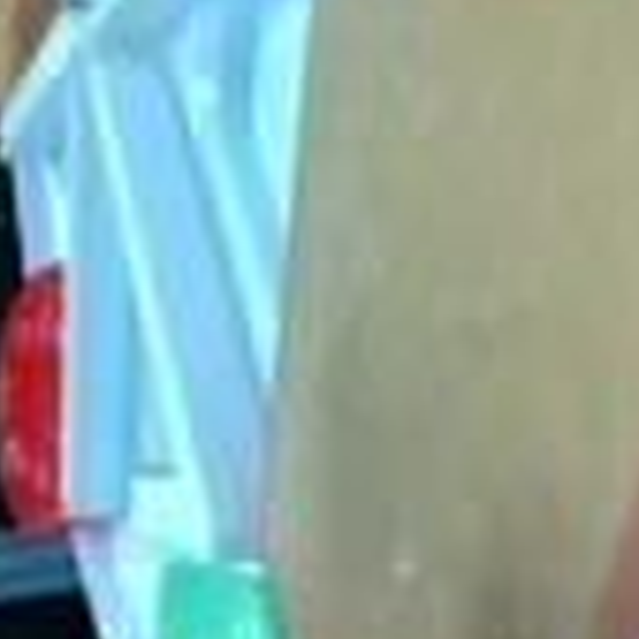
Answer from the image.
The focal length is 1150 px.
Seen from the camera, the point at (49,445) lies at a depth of 264 mm.
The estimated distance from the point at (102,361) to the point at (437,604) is 138 mm.
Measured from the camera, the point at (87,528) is 265 mm away.
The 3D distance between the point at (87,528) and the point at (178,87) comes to 130 mm.
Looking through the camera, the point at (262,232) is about 156 mm away.
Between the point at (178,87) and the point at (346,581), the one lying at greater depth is the point at (178,87).
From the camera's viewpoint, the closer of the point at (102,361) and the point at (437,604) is the point at (437,604).
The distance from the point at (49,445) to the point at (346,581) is 182 mm.
